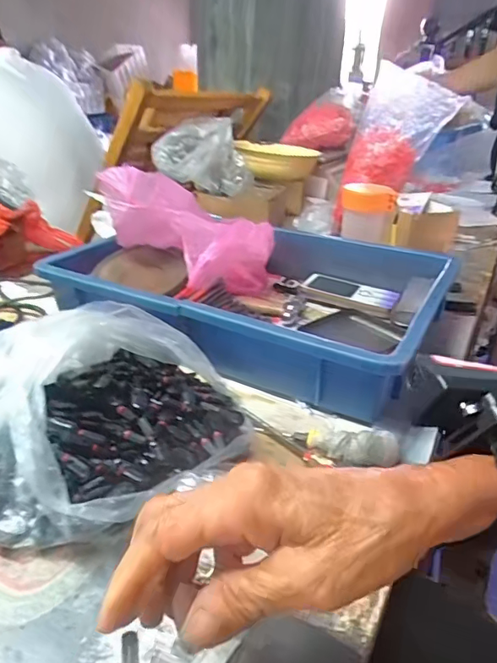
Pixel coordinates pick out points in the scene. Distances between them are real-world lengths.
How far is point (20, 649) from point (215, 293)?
39.8 centimetres

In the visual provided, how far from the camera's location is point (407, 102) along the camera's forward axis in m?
0.847

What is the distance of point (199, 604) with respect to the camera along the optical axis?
0.190 meters

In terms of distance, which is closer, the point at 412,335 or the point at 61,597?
the point at 61,597

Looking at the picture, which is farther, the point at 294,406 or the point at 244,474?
the point at 294,406

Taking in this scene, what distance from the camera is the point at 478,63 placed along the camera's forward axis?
1093mm

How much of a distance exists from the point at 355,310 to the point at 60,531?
414mm

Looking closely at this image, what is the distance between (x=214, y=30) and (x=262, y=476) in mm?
1614

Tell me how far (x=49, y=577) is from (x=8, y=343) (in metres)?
0.182

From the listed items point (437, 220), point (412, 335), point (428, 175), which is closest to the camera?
point (412, 335)

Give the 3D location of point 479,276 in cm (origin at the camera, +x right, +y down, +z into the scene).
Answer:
(34.7, -8.3, 75.4)

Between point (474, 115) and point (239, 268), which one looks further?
point (474, 115)

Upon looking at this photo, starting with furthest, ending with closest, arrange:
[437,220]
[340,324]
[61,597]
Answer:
1. [437,220]
2. [340,324]
3. [61,597]

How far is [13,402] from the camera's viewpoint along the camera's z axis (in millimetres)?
331

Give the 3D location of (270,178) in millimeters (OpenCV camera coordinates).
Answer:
(46, -311, 1024)

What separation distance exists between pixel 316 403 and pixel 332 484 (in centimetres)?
26.6

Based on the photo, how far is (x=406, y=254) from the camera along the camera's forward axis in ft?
2.059

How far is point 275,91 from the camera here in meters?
1.503

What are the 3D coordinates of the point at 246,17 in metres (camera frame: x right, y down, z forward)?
(-0.005, -0.805, 1.286)

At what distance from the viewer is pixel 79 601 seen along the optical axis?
299 millimetres

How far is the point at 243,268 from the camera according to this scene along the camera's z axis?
0.654 meters

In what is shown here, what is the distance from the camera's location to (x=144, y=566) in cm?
18.9

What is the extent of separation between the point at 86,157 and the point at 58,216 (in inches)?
9.52
